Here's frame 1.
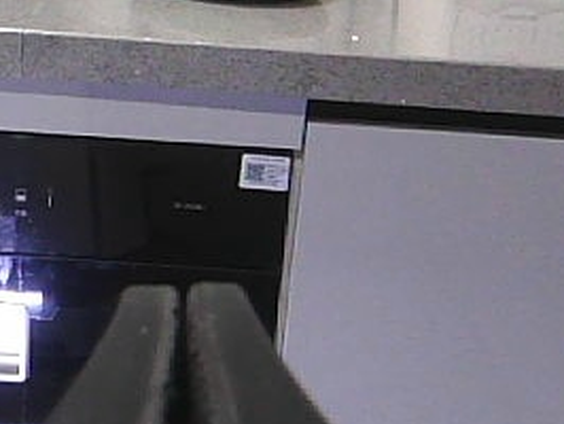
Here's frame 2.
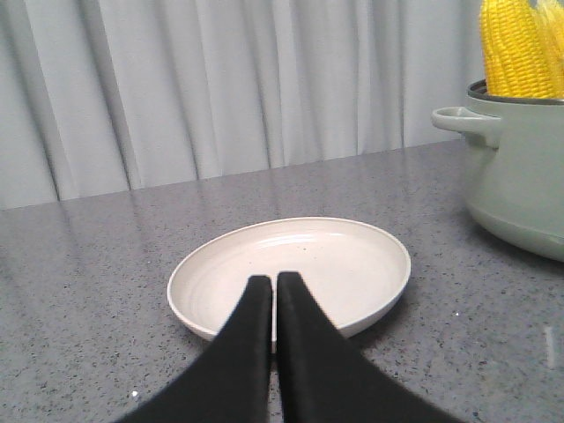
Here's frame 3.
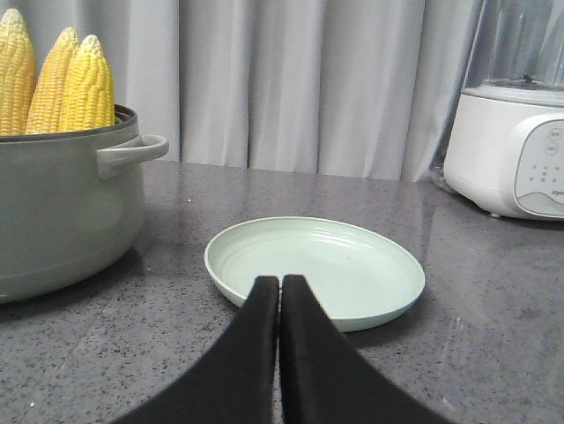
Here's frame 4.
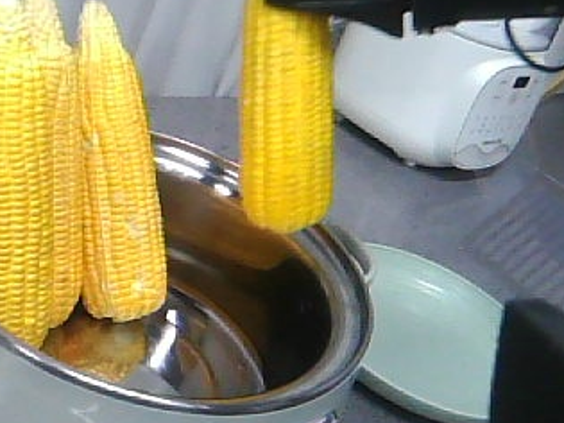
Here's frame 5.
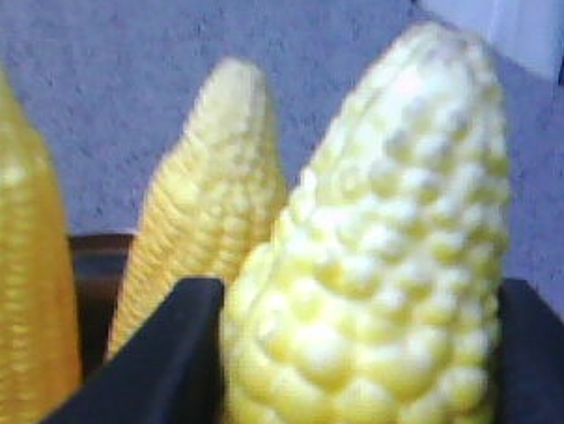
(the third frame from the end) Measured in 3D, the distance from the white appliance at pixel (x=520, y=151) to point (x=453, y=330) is 325 mm.
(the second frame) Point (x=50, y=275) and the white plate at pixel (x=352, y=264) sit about 331 mm from each other.
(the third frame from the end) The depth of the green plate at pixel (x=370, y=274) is 427 mm.
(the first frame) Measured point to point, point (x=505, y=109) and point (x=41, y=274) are 408 mm apart.
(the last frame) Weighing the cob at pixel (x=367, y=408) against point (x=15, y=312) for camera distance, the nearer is the cob at pixel (x=367, y=408).
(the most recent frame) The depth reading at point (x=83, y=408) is 88 mm.
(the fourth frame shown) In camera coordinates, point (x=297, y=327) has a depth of 506 mm.
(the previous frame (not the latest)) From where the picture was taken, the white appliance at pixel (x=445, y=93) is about 975 mm away.
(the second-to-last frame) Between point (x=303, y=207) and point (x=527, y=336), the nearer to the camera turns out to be point (x=527, y=336).
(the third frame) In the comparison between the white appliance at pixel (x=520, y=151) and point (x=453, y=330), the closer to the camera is point (x=453, y=330).
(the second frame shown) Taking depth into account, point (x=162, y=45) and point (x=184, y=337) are 533 mm apart.
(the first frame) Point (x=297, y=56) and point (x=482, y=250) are 237 mm apart.
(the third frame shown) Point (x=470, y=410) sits 284 mm from the camera.
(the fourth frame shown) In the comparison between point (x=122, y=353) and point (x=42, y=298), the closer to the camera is point (x=42, y=298).
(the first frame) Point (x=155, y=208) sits 882 mm from the camera.
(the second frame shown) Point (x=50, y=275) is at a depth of 487 mm.
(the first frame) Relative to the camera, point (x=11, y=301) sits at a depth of 910 mm.
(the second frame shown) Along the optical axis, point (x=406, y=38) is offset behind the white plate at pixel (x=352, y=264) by 349 mm.
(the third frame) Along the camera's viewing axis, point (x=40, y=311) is 345 mm out.
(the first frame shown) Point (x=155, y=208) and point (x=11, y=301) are 154 mm apart.
